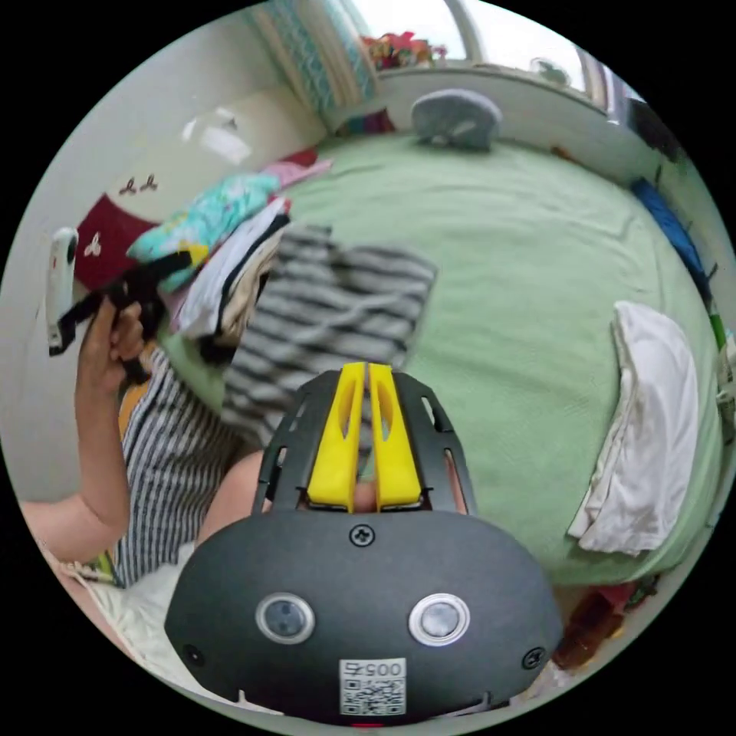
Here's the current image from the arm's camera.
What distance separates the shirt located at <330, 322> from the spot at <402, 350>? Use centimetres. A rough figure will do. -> 11
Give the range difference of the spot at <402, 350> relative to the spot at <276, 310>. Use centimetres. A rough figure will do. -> -4
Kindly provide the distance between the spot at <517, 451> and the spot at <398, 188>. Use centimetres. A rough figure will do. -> 63
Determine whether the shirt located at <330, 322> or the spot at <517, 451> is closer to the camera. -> spot at <517, 451>
